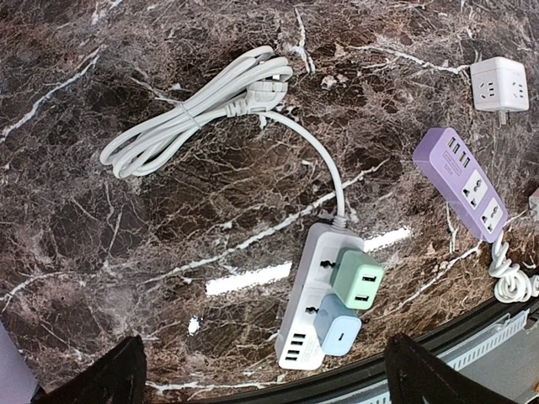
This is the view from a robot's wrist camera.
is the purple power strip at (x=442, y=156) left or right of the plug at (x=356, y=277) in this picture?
right

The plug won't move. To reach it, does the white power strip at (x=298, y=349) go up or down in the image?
up

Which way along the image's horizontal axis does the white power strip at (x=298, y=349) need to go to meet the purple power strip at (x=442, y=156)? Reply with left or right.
right

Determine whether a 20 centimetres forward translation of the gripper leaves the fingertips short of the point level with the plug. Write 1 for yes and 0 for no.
0

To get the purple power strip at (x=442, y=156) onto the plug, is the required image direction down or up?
down

